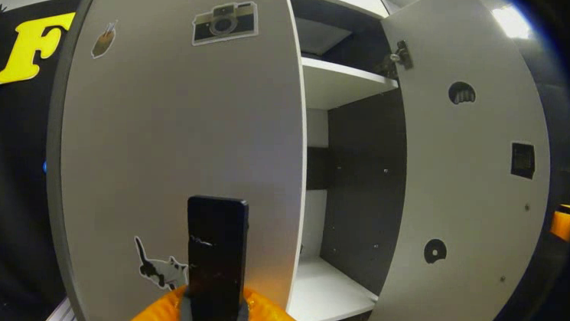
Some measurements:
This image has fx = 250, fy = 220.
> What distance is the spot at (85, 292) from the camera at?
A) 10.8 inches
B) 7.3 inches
B
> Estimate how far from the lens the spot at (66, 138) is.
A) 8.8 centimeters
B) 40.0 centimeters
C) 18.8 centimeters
C
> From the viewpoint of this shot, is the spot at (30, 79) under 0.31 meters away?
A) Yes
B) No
B
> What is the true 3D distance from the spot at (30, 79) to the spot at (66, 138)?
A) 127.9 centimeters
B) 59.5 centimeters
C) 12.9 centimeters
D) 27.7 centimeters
B
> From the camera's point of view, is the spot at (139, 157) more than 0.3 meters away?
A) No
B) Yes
A
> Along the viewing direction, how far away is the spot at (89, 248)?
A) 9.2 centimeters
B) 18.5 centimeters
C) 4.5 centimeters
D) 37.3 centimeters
B
